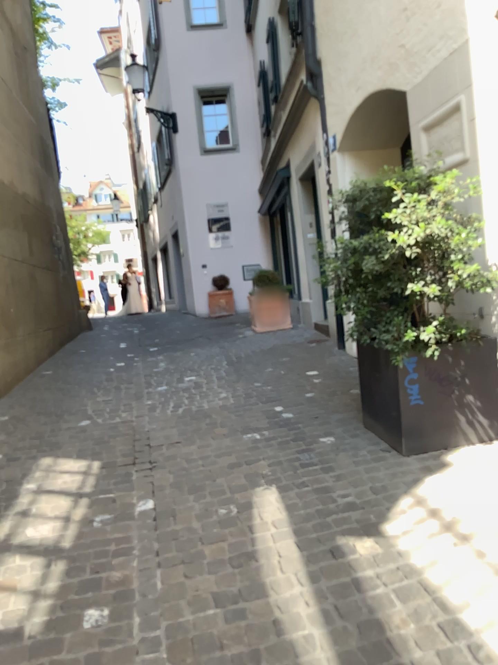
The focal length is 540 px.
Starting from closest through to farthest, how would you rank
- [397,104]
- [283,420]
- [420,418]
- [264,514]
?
[264,514] < [420,418] < [283,420] < [397,104]

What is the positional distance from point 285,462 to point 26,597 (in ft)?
5.08

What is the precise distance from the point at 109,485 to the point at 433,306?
6.76ft

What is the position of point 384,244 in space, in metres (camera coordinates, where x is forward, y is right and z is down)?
(2.91, 0.72, -0.46)

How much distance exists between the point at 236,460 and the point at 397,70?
3048 millimetres

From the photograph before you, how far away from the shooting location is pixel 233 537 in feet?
8.06

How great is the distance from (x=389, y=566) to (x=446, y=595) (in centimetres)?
25

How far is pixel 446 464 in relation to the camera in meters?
2.88

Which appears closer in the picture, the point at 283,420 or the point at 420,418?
the point at 420,418

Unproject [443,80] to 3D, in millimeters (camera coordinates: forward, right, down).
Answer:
(3465, 1232, -1589)

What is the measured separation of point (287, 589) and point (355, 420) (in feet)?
6.11

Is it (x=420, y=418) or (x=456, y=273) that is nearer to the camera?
(x=456, y=273)

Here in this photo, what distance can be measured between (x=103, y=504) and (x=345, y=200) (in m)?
2.26

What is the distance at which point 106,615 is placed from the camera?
203cm

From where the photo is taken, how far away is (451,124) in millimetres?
3439

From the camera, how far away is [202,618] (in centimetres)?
197

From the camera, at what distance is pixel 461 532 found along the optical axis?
2258mm

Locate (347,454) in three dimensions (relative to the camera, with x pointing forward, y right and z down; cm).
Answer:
(320, 57, 73)

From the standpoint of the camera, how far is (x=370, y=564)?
2.13m

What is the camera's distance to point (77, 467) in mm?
3393

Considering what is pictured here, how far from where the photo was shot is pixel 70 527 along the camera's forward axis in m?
2.65

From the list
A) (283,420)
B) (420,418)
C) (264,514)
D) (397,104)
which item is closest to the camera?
(264,514)
